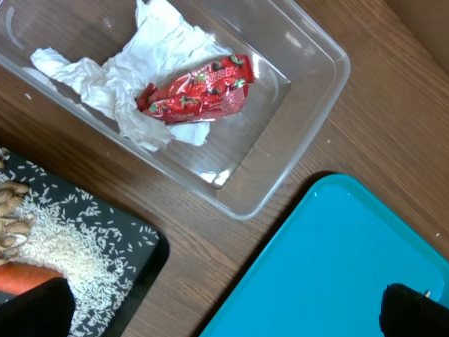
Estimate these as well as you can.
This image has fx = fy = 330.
the carrot seen at (10,278) sideways correction ... Left: 8.6 inches
the black tray seen at (148,255) sideways correction ... Left: 3.6 inches
the red wrapper seen at (203,96) sideways correction ... Left: 1.0 inches
